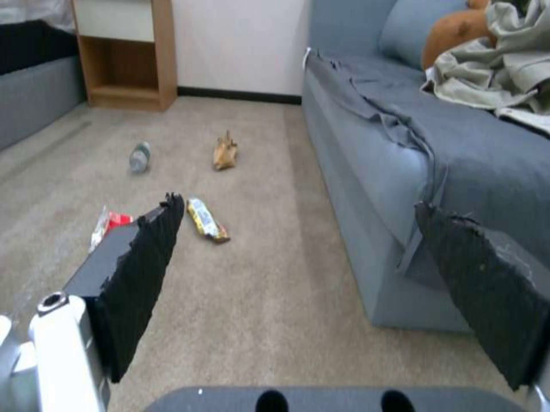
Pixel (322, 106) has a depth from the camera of 1.060m.
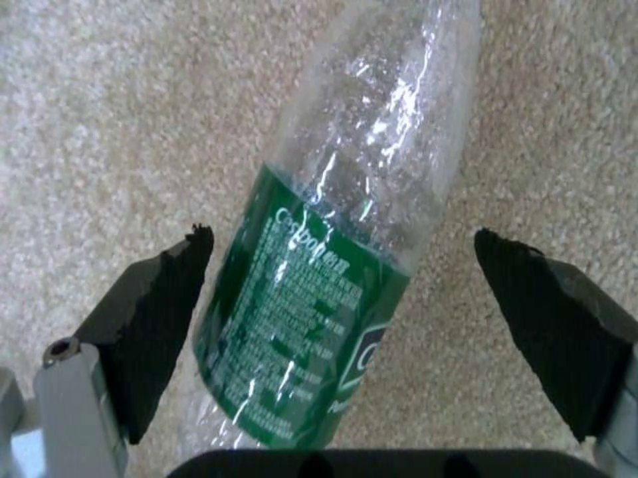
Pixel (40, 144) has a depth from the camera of 0.157m.
